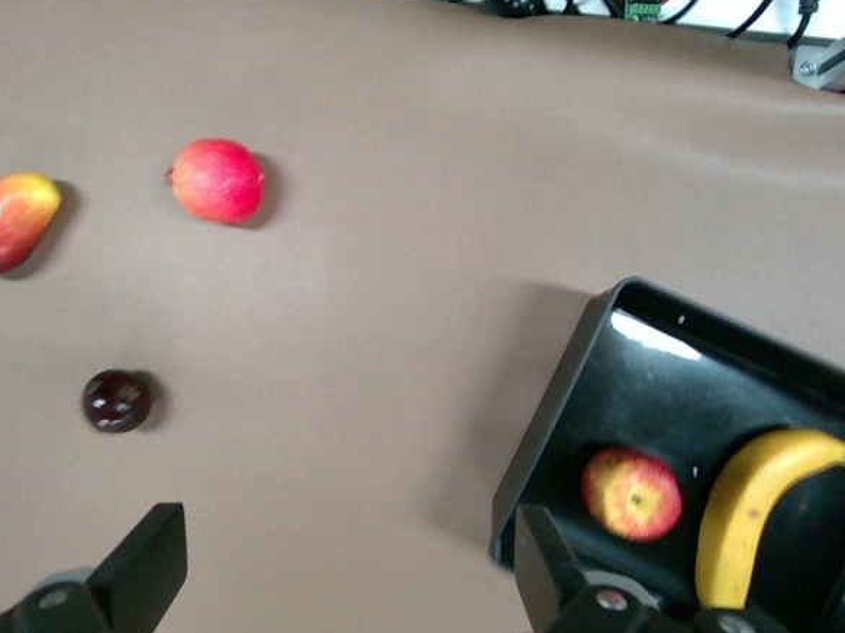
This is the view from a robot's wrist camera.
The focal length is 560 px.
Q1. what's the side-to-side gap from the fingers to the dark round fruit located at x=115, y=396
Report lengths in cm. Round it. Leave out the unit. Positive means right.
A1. -24

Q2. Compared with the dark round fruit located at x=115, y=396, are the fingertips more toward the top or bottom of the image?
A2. bottom

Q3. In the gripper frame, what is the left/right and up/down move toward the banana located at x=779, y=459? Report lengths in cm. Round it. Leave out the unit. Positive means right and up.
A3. 33, -8

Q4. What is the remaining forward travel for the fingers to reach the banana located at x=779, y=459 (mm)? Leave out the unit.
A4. 286

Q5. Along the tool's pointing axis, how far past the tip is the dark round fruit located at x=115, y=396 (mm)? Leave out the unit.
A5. 345

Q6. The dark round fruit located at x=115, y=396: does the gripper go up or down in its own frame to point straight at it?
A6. down

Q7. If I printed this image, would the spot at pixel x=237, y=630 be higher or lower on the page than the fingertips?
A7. lower

